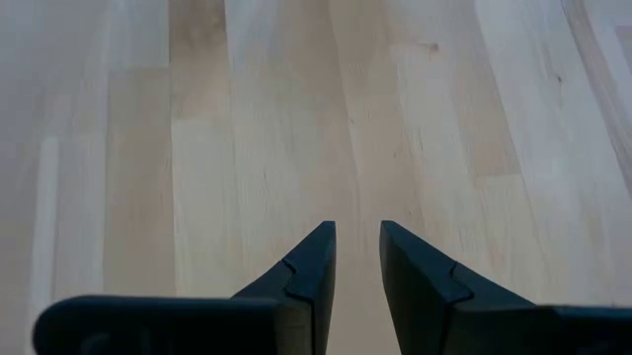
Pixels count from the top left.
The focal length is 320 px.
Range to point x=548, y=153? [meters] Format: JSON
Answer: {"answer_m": 0.279}
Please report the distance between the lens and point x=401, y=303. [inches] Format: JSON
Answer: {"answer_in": 3.1}
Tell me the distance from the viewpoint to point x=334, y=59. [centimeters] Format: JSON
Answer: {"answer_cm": 27.9}
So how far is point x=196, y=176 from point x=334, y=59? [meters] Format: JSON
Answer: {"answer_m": 0.153}
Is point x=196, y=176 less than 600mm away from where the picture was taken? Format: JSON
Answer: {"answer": true}
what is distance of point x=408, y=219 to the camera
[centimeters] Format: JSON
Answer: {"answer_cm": 25.1}
